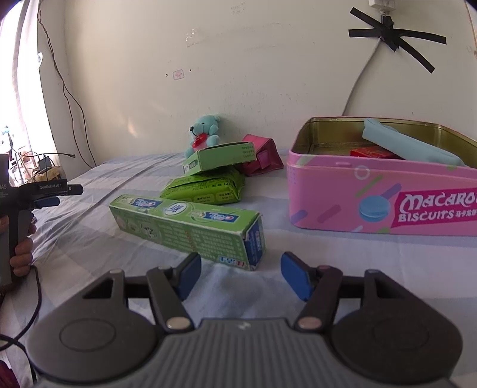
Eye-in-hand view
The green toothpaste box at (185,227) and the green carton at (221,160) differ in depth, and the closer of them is the green toothpaste box.
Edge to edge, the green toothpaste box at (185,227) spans 4.7 cm.
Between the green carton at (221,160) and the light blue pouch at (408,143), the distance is 27.6 cm.
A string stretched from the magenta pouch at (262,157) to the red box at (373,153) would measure 18.2 cm.
